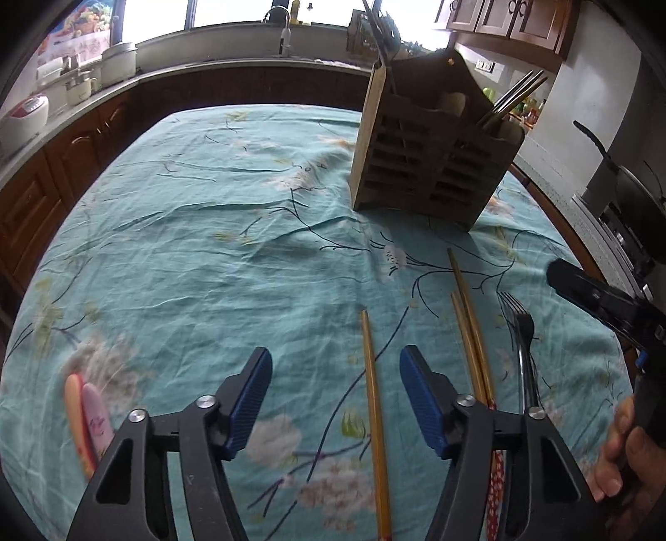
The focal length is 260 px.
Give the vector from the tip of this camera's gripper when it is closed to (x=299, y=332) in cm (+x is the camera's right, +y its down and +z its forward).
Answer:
(-2.5, -0.2, 4.9)

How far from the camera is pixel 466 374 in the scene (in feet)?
0.600

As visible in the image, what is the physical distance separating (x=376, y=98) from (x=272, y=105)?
1.295 ft

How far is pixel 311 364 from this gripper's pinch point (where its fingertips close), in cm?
4.5

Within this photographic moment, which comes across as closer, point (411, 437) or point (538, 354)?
point (411, 437)

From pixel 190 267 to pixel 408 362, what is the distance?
18.0 centimetres

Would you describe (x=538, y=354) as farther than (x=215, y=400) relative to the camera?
Yes

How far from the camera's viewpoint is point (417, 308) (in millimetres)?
212

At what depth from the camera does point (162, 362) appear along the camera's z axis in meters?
0.144

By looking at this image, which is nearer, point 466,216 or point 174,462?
point 174,462

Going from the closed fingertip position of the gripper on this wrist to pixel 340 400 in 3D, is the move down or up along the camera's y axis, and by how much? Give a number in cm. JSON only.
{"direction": "down", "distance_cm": 4.0}

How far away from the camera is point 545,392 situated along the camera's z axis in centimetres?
18.2

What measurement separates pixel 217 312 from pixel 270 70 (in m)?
1.323

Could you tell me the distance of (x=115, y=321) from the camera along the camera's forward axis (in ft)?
0.489

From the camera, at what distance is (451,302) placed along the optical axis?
0.225m

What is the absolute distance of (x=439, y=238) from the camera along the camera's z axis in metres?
0.277

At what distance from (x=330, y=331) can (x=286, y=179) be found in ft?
0.618

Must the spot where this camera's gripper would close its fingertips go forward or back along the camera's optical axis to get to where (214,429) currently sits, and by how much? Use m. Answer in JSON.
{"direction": "back", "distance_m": 0.064}

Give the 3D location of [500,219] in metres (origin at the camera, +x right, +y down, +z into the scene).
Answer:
(0.265, -0.105, 0.350)

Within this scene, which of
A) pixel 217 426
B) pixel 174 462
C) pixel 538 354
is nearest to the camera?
pixel 217 426

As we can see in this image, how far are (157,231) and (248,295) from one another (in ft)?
0.408

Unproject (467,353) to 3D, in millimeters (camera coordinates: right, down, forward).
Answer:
(111, 58, 194)

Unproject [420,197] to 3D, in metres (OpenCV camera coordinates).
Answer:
(0.094, -0.098, 0.269)

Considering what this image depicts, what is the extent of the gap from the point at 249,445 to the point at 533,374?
0.844 feet

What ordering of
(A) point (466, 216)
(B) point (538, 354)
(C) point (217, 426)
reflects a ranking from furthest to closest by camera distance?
(A) point (466, 216) > (B) point (538, 354) > (C) point (217, 426)

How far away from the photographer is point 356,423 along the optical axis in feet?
0.492

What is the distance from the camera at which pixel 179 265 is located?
0.626 ft
